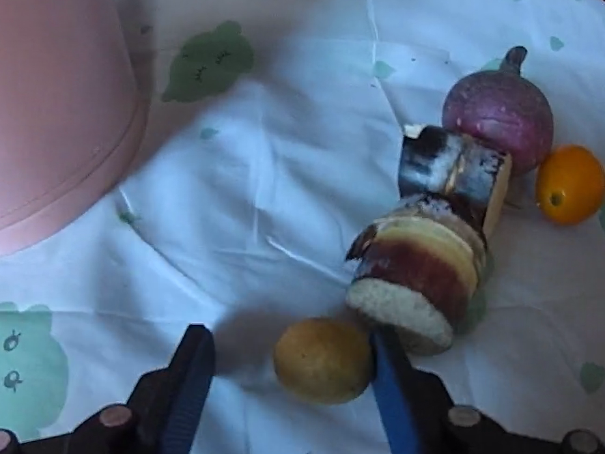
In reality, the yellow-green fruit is 2.6cm wide.
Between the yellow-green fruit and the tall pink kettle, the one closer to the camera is the yellow-green fruit.
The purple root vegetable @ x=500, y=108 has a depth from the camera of 14.5cm.
